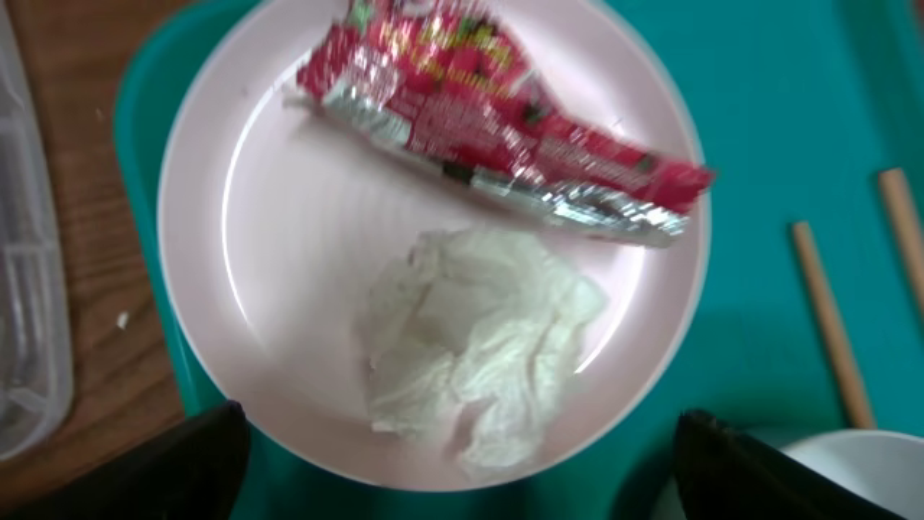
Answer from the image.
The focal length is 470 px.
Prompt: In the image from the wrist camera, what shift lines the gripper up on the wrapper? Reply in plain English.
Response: 14 mm left and 61 mm up in the end effector's frame.

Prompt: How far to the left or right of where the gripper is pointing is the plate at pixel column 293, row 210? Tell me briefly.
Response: Just about 62 mm left.

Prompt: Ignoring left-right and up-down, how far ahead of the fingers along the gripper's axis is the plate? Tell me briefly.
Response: Something like 95 mm.

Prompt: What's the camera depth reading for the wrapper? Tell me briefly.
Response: The wrapper sits about 155 mm away.

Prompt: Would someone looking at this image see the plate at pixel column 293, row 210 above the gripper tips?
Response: Yes.

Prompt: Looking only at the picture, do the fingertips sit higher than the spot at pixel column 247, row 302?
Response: No.

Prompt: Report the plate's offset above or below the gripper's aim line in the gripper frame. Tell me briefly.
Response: Looks like 12 mm up.

